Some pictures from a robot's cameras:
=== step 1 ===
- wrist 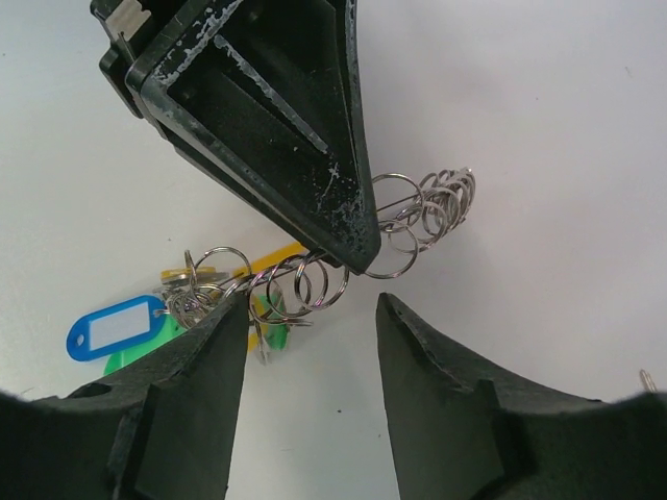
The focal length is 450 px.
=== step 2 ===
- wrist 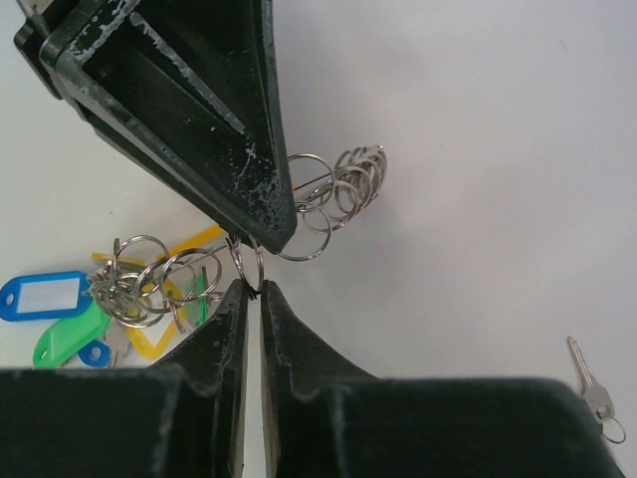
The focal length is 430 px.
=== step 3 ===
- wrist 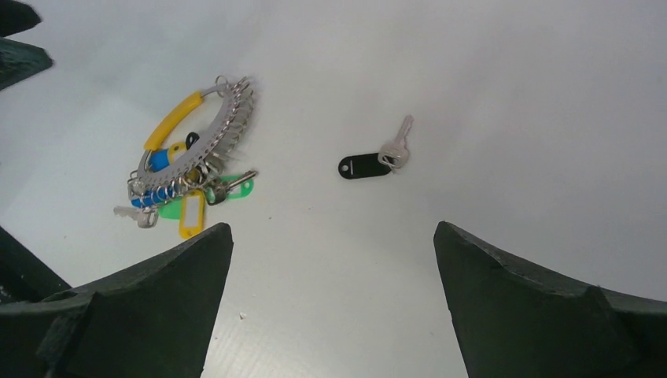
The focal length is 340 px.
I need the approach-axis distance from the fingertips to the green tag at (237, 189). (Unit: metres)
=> 0.119 meters
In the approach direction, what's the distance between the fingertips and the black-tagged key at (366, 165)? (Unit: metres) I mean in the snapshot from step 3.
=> 0.122 meters
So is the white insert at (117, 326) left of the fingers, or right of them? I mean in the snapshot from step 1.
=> left
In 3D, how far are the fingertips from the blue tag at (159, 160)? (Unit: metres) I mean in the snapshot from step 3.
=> 0.264 meters
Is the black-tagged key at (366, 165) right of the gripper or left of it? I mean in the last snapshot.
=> right
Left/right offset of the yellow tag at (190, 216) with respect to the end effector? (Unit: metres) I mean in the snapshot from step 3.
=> 0.134 meters to the left
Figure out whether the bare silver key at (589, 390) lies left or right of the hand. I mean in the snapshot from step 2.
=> right
